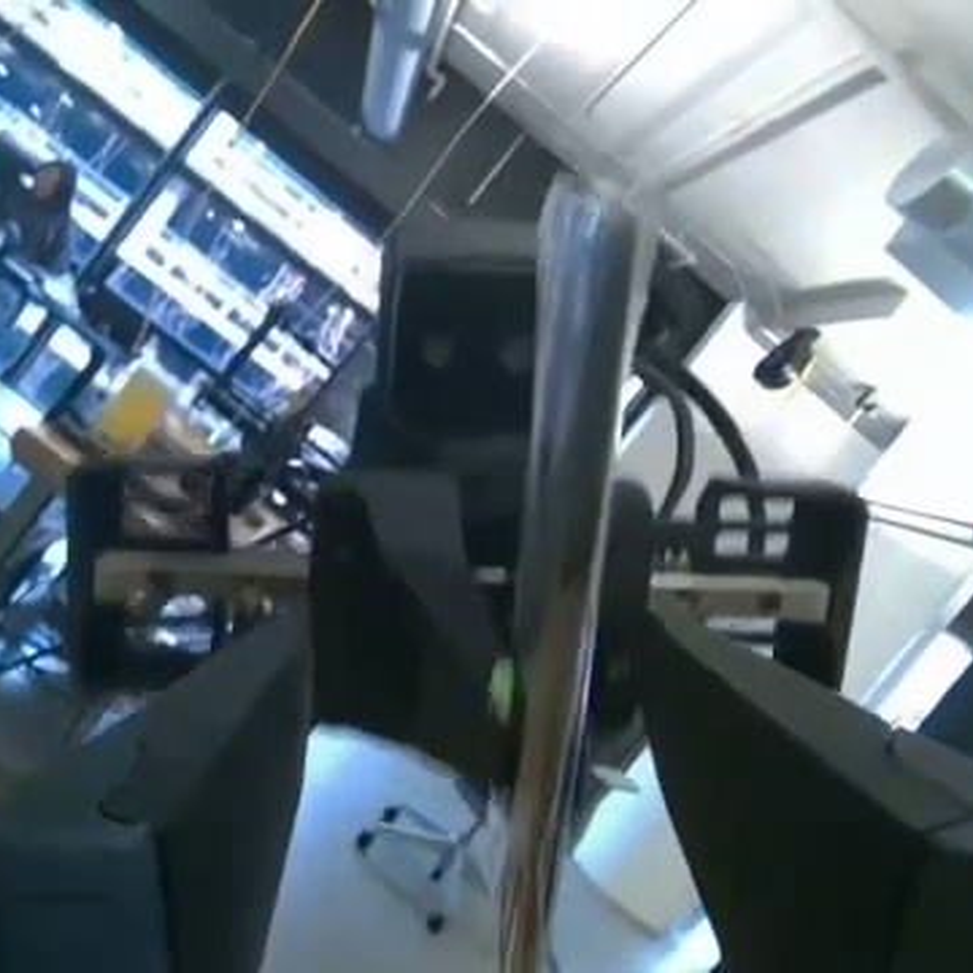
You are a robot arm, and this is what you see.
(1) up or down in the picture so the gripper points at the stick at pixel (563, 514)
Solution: Up.
